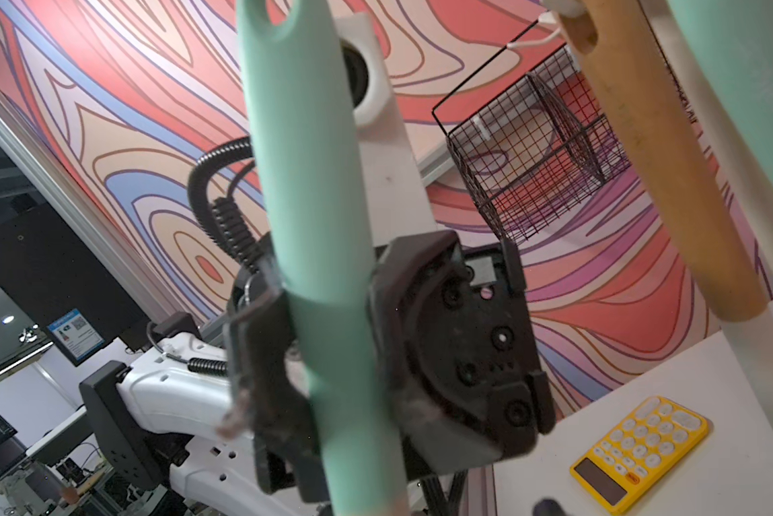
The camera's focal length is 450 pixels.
A grasp on the yellow calculator requires a jaw opening of about seven centimetres.
When the grey slotted turner and the yellow calculator are compared by camera distance, the farther is the yellow calculator.
In this image, the depth of the brown-handled utensil is roughly fourteen centimetres.
Based on the photo, the length of the yellow calculator is estimated at fourteen centimetres.
